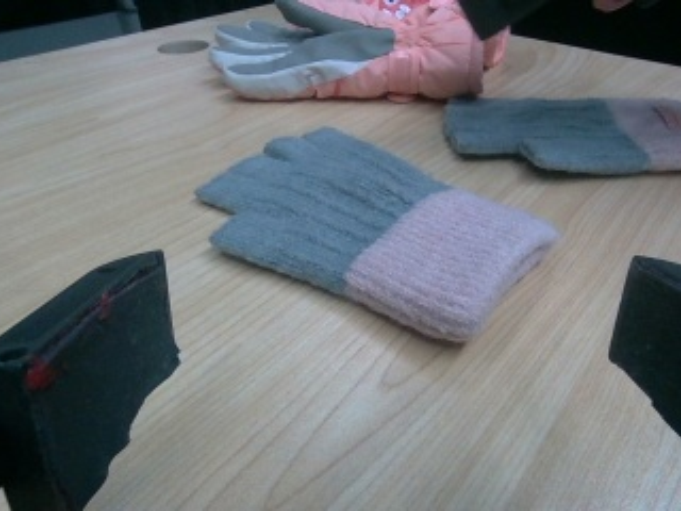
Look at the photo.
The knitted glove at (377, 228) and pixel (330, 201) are 1.3 in apart.
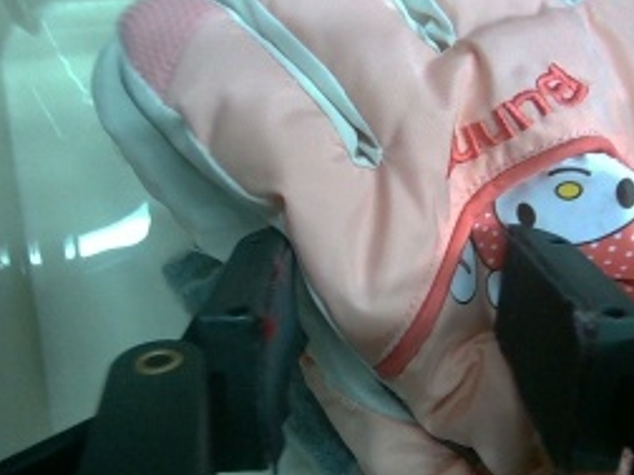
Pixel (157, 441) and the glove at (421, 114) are 2.7 in apart.
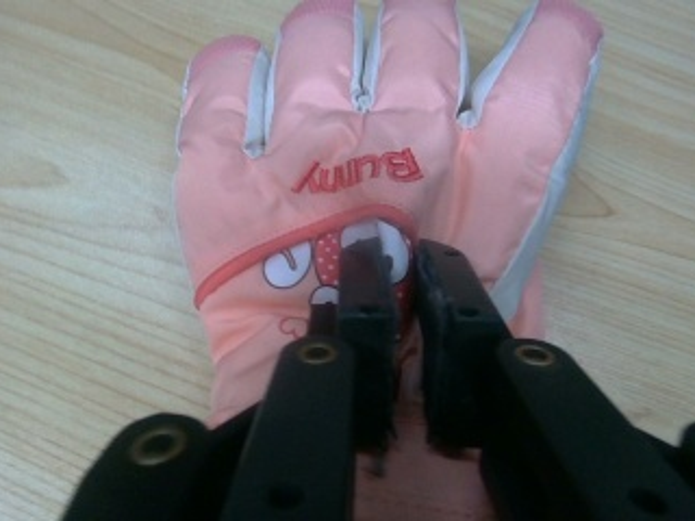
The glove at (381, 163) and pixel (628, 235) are 3.9 in apart.
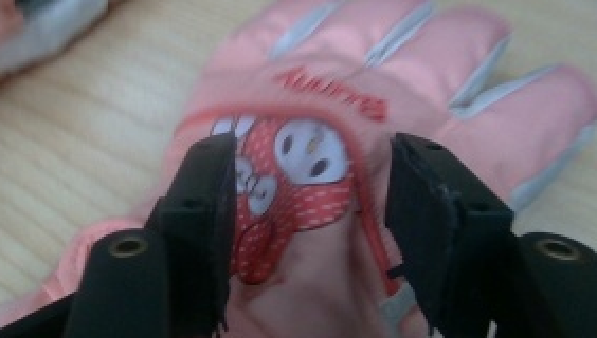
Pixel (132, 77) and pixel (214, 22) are 1.6 in apart.
